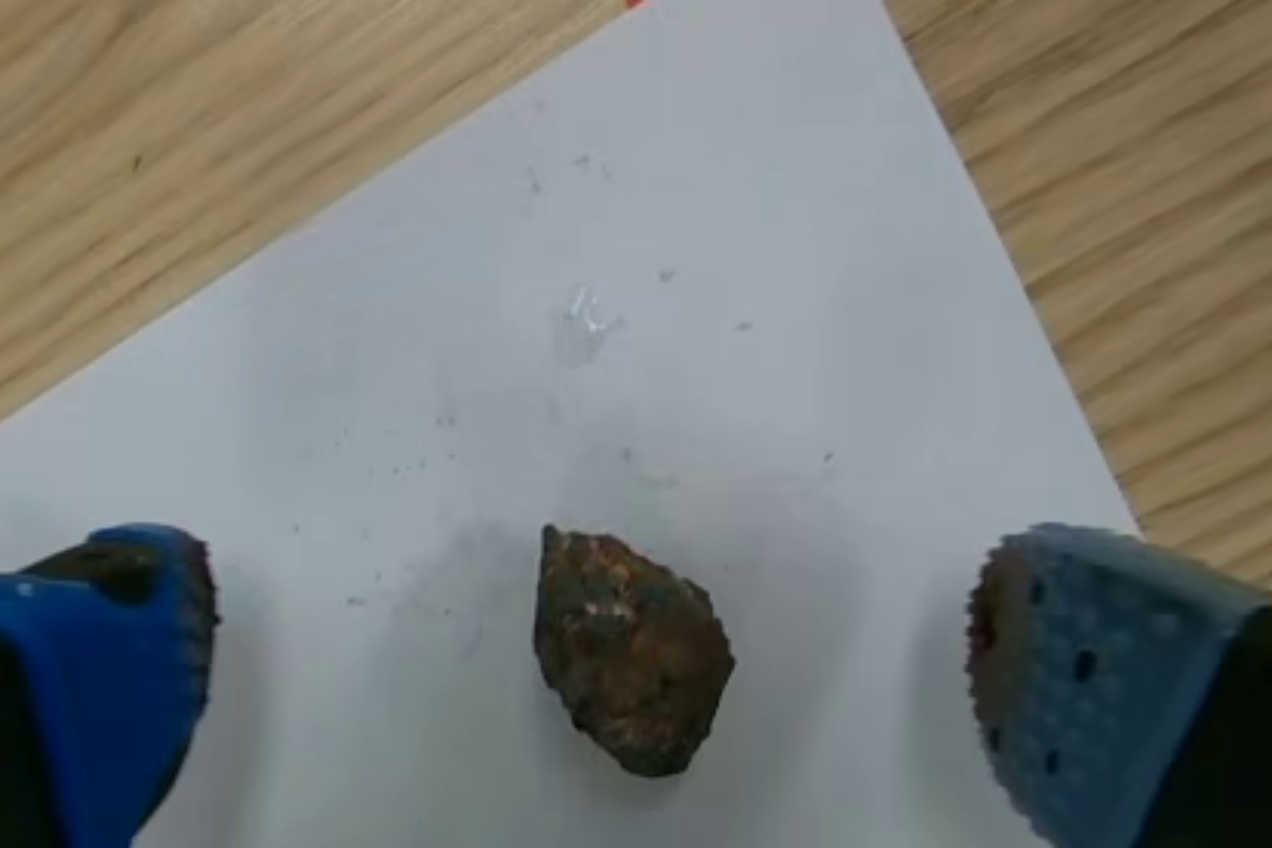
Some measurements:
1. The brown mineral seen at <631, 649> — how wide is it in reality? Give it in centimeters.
2.1 centimeters
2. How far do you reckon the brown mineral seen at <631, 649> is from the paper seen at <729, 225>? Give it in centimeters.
4.5 centimeters
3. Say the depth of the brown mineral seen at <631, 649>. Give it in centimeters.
11.4 centimeters
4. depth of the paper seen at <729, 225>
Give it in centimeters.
12.3 centimeters
